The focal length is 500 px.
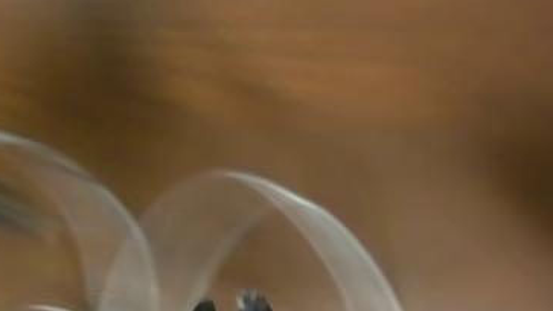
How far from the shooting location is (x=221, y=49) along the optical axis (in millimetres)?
280

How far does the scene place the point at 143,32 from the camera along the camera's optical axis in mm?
313

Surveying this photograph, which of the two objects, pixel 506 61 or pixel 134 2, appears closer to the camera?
pixel 506 61

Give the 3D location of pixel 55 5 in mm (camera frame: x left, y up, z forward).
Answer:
(171, 116, 367)

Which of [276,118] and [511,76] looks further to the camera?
[276,118]

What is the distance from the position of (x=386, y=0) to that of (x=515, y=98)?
0.248 ft

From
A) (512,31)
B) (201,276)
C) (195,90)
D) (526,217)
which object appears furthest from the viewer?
(195,90)

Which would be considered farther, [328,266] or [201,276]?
[201,276]

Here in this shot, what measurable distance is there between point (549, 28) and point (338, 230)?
0.115 metres

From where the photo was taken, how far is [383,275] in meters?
0.208

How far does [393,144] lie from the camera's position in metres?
0.222

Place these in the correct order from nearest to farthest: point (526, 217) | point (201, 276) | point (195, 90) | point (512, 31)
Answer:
1. point (526, 217)
2. point (512, 31)
3. point (201, 276)
4. point (195, 90)

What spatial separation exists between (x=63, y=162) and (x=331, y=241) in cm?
19.3

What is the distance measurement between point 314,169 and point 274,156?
0.022 metres

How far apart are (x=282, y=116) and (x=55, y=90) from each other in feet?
0.606

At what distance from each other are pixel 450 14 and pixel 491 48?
0.024 metres

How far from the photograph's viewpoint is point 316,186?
23.2cm

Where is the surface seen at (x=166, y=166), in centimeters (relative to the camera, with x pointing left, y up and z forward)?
(6.2, -0.6, 27.4)

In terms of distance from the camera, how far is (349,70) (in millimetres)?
241

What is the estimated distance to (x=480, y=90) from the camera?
0.697 ft

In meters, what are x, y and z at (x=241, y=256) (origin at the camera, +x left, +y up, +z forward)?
(0.017, -0.049, 0.239)

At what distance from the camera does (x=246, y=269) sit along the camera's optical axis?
23.5cm

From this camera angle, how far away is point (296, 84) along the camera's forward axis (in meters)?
0.252
